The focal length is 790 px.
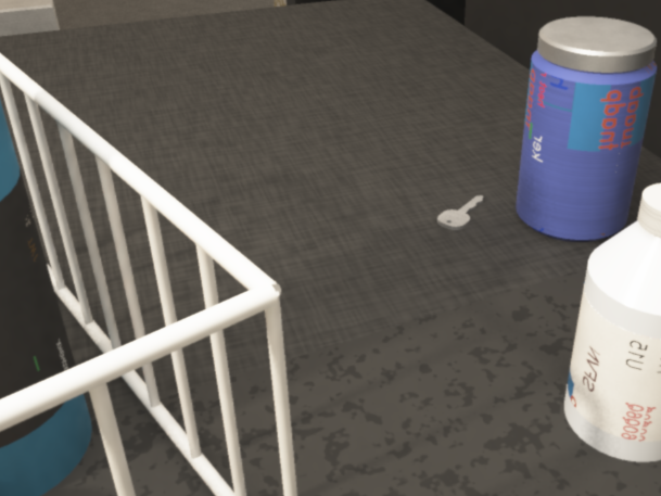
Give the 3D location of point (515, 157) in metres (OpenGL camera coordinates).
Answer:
(0.163, 0.080, -0.687)

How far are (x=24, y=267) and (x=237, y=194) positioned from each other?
0.306 m

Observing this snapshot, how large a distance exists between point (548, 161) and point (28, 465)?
0.373 m

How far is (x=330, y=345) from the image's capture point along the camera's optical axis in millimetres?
486

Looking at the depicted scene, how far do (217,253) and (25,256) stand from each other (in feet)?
0.402

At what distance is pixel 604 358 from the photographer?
1.235 ft

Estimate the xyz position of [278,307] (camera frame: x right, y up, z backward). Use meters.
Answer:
(-0.017, -0.019, -0.258)

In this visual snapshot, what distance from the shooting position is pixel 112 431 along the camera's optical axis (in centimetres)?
23.8

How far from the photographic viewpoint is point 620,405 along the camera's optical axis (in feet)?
1.252

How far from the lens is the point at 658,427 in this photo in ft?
1.256

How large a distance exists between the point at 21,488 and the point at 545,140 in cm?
38.3

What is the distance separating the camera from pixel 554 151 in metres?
0.536

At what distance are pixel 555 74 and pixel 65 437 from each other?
1.202ft

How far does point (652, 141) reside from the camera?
822 mm

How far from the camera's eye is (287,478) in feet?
0.989

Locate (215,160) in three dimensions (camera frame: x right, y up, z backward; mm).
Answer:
(-101, 78, -702)

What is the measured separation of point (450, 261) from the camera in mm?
557
